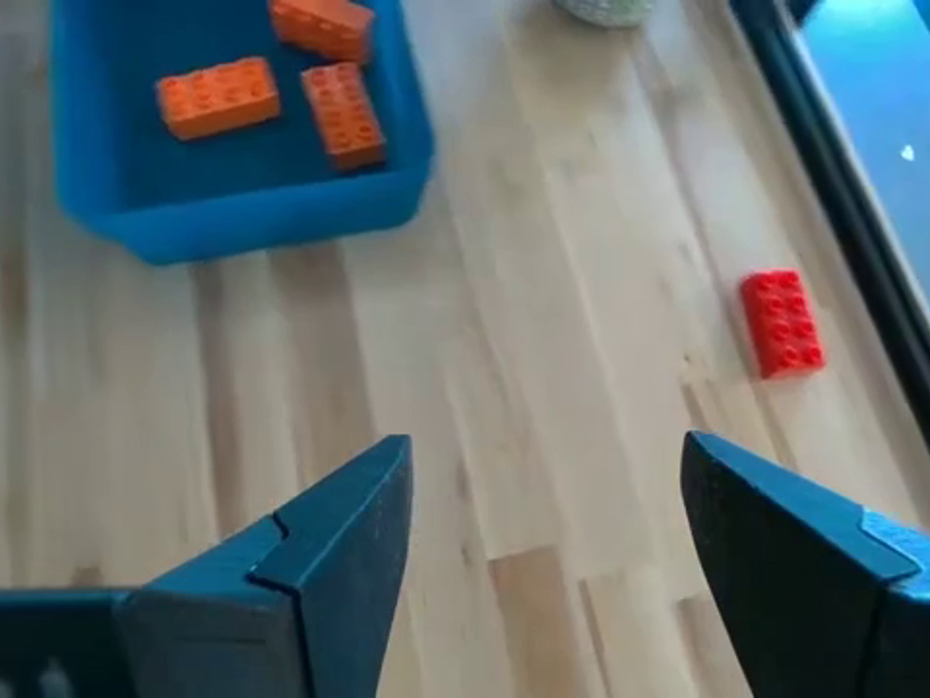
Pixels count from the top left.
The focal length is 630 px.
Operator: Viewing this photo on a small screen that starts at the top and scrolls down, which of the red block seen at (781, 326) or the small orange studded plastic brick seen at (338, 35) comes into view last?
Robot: The red block
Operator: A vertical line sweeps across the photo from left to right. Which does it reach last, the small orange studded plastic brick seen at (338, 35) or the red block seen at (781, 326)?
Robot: The red block
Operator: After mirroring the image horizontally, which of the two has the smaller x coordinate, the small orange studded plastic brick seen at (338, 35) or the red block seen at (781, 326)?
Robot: The red block
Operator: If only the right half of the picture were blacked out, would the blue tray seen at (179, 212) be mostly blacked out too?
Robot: No
